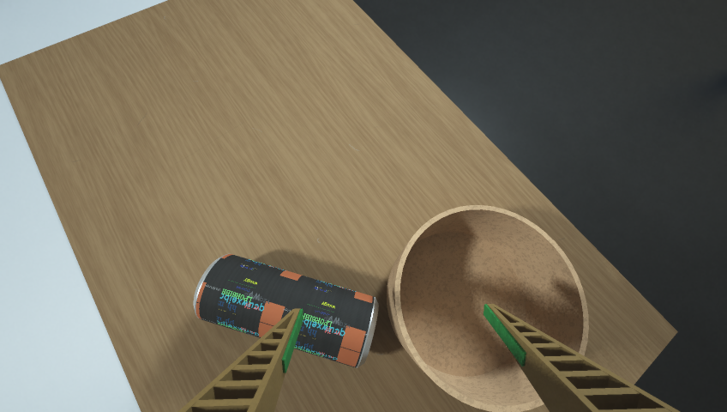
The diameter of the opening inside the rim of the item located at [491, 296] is 13.0 cm.
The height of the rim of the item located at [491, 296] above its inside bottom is 6.3 cm.
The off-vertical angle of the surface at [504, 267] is 89°.
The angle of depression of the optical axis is 70°.
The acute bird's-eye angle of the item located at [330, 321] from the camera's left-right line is 16°.
